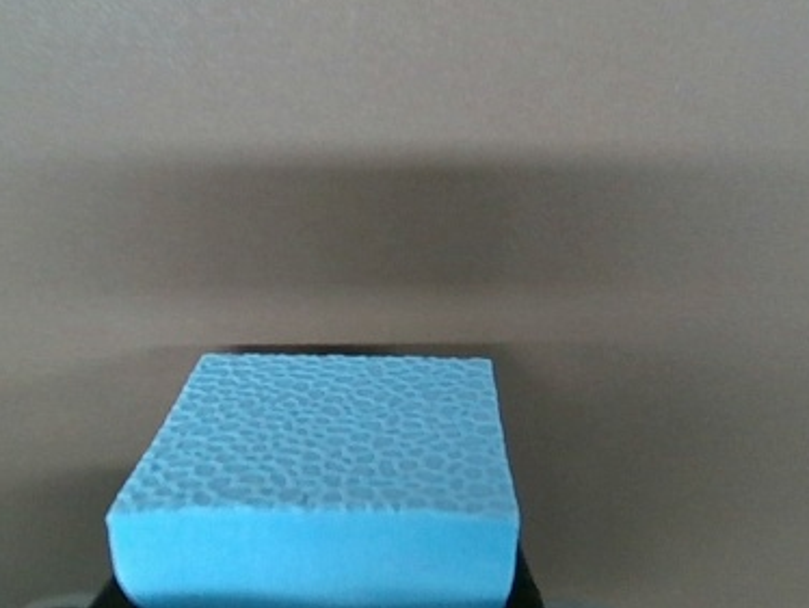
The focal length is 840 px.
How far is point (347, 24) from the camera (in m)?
0.170
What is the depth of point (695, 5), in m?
0.172
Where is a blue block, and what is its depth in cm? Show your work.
Pixel: (314, 524)
Edges: (111, 550), (515, 550)
Size in pixels = 515 - 111 = 404 px
Physical size ≈ 5.9 cm
Depth = focal length * physical size / size in pixels = 840 * 5.9 / 404 = 12.3 cm
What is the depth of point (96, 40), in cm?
16.7
